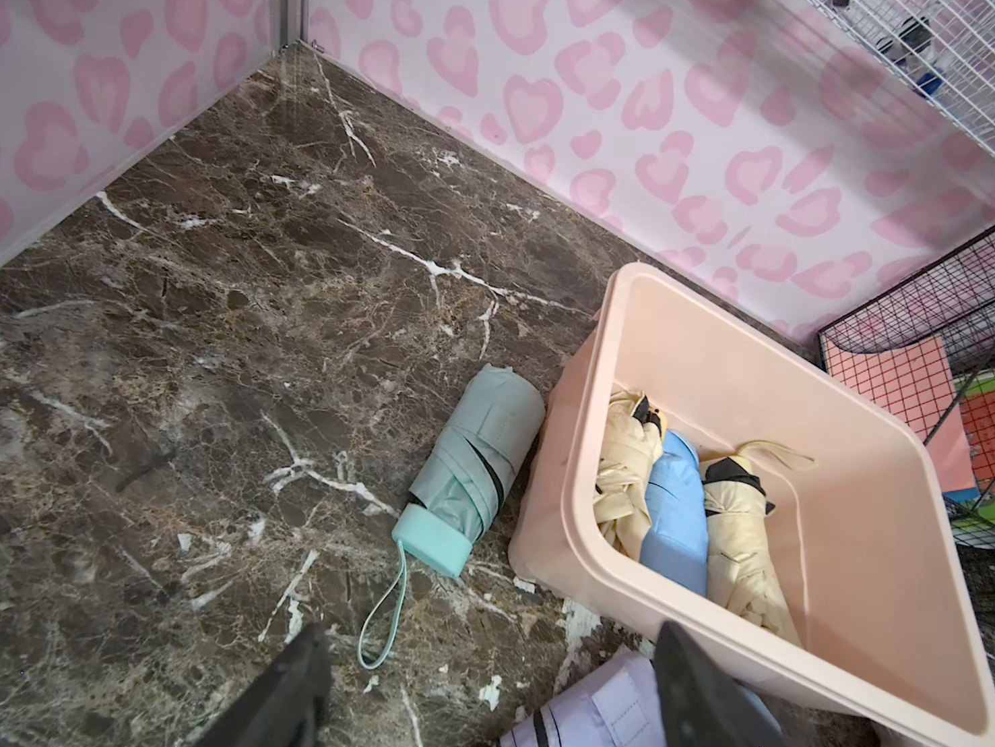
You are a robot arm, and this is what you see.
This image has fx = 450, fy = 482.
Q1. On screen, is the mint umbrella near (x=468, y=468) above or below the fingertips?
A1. above

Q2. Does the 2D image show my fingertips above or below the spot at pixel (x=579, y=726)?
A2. above

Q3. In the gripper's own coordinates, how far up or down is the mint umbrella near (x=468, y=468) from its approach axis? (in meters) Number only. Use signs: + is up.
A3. -0.110

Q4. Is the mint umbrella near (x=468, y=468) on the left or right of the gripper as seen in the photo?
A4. left

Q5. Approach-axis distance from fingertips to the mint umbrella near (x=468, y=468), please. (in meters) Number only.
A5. 0.208

